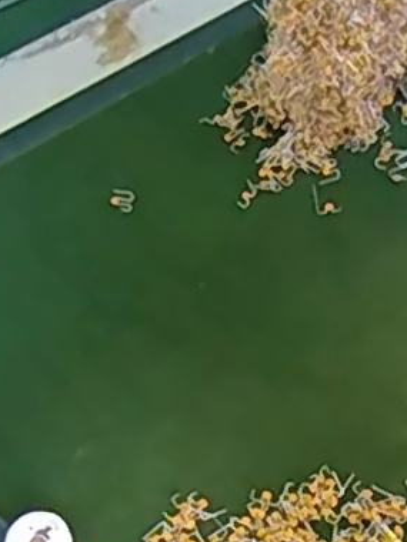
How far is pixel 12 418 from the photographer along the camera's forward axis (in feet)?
1.18

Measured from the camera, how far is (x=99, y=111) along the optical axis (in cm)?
45.5

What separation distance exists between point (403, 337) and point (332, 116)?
0.12 m

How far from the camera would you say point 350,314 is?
1.200 feet

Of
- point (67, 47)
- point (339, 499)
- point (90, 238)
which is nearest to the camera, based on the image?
point (339, 499)

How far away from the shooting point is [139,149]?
1.431 feet

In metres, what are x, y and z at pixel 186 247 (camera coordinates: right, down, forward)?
(-0.007, -0.010, 0.399)

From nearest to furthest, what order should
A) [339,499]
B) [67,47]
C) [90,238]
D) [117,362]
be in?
1. [339,499]
2. [117,362]
3. [90,238]
4. [67,47]

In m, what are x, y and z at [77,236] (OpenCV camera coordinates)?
(-0.057, -0.015, 0.411)

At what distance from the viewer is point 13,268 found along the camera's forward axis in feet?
1.33

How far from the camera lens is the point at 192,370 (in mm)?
365

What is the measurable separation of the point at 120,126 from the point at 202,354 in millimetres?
138

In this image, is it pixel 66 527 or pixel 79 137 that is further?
pixel 79 137

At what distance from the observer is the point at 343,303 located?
1.213 ft

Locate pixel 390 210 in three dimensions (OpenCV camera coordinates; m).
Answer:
(0.085, -0.028, 0.398)

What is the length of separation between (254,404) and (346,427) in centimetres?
3.9

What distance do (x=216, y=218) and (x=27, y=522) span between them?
0.16m

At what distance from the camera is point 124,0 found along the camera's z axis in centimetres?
50.9

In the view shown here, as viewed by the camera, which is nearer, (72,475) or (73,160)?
(72,475)

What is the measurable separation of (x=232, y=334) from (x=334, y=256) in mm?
59

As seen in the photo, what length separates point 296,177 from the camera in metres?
0.42

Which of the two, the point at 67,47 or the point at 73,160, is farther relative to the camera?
the point at 67,47

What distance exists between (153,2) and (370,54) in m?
0.15
